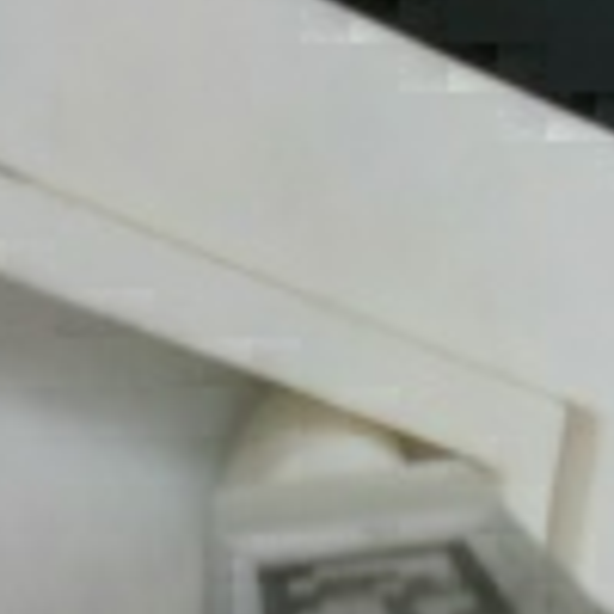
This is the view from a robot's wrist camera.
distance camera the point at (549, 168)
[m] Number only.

0.123

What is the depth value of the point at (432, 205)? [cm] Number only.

12.2

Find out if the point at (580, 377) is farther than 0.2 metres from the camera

no

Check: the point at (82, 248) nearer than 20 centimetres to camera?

yes

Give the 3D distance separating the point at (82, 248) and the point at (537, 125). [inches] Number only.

2.2

